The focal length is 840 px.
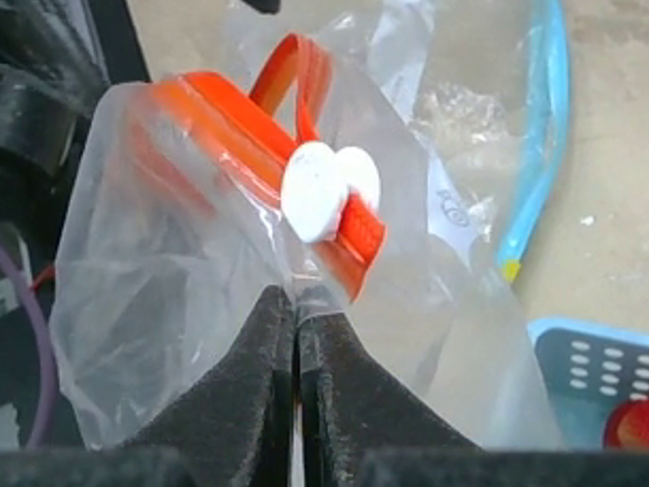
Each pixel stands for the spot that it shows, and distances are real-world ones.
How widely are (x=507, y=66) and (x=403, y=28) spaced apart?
0.290ft

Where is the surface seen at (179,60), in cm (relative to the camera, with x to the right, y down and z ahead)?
(-11.4, -14.4, 64.9)

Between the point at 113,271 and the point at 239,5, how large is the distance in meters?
0.393

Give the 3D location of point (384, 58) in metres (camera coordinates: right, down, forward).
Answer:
(0.038, -0.118, 0.531)

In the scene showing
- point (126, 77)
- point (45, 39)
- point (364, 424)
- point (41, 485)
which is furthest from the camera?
point (126, 77)

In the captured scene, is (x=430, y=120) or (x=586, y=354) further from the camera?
(x=430, y=120)

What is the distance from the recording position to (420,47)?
530 millimetres

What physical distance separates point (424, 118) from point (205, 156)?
1.345 feet

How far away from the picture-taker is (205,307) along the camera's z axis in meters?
0.173

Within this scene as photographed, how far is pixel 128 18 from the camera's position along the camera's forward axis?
2.271 feet

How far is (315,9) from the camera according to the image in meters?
0.538

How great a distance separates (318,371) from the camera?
0.332ft

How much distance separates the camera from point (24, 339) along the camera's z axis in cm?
54.6

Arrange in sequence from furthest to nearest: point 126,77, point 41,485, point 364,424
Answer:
point 126,77 → point 364,424 → point 41,485

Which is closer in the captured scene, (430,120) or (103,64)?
(430,120)

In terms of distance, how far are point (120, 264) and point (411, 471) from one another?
0.171 metres

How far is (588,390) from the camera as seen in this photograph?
43.2 cm

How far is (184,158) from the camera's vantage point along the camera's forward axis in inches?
6.37

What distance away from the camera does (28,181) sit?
1.566 feet

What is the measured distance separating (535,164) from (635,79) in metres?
0.093

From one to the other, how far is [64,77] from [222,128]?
3.44 inches

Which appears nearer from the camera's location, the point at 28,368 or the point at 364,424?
the point at 364,424

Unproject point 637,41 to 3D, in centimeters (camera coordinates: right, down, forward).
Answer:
(20.7, -13.4, 55.2)
